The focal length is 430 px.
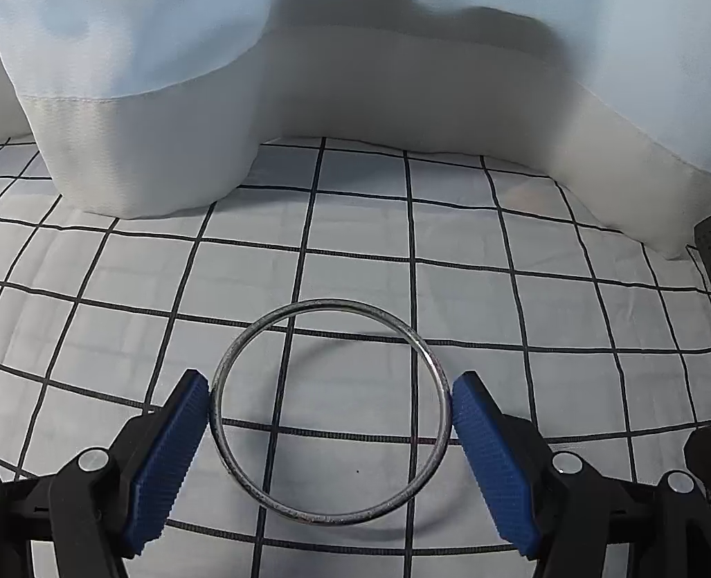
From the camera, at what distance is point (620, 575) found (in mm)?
109

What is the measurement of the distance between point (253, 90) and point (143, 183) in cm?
6.7

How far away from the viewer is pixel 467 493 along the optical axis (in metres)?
0.129

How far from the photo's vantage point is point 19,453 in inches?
4.47

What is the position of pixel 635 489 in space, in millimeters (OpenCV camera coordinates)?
(58, 42, 66)

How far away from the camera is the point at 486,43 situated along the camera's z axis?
182mm

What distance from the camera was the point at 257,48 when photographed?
16.5 centimetres

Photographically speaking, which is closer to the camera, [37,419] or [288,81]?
[37,419]

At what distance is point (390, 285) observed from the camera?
0.576 feet

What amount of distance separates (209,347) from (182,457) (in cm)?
6.6

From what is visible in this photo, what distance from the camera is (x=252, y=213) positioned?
0.629 ft

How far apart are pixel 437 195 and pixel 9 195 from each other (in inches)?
9.75

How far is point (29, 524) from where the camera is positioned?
0.053m

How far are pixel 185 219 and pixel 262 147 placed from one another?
6.6 centimetres

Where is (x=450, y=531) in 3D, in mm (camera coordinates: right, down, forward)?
(32, 80, 121)

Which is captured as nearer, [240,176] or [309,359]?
[309,359]

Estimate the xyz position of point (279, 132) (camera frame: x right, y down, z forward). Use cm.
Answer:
(-4.3, -8.8, 22.6)

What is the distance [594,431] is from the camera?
0.143 metres

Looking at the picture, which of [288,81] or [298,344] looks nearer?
[298,344]

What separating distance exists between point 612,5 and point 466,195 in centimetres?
12.5

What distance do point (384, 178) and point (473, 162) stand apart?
58mm
